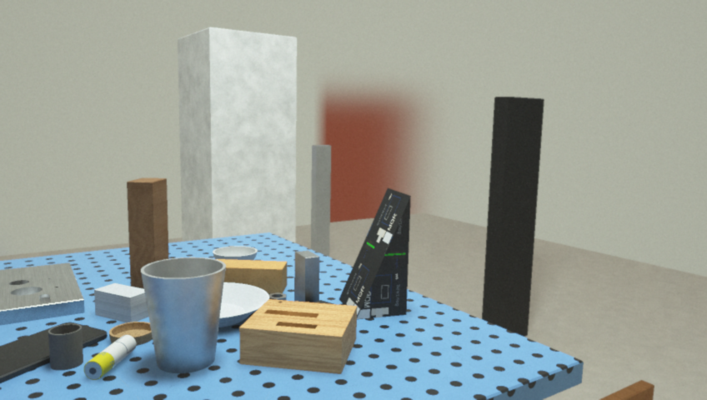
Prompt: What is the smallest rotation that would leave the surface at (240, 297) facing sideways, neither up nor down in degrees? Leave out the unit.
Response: 57

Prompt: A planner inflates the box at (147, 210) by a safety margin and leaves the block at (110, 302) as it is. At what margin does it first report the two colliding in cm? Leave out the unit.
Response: 2.8

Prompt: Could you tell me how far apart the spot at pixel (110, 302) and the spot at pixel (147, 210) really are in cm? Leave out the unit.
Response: 13.7

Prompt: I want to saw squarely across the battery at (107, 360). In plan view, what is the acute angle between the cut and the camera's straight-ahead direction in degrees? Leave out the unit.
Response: 84

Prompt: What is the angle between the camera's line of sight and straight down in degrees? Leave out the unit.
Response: 82

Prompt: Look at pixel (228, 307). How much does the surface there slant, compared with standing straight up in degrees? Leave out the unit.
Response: 89

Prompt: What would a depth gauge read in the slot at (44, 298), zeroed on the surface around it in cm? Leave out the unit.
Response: 0.4

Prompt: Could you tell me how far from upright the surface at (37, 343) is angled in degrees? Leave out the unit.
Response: 90

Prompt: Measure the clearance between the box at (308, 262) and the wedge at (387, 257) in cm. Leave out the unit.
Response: 4.0

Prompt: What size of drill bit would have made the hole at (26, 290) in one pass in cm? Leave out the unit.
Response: 4.0

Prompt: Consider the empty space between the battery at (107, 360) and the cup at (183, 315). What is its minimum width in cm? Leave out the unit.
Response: 3.2

